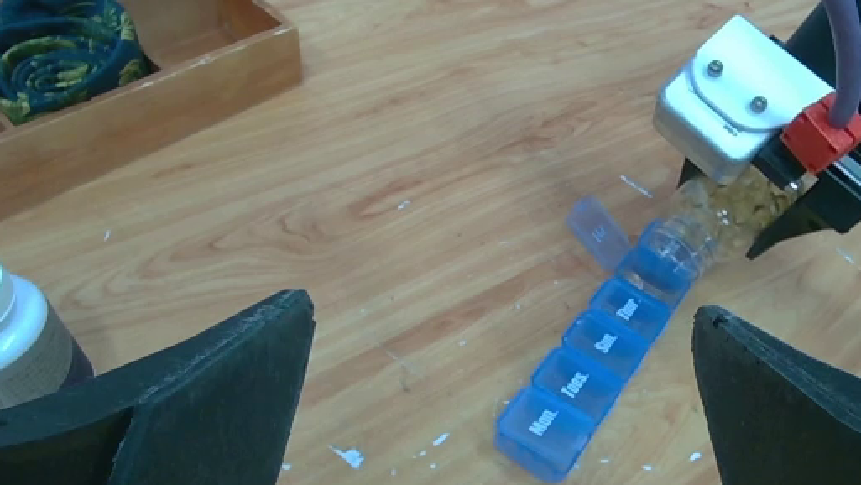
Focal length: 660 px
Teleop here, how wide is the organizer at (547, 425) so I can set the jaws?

Just about 1.5 in.

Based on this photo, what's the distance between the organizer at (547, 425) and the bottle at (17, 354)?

Roughly 8.4 in.

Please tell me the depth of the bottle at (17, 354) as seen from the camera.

The camera is 9.7 in from the bottle at (17, 354).

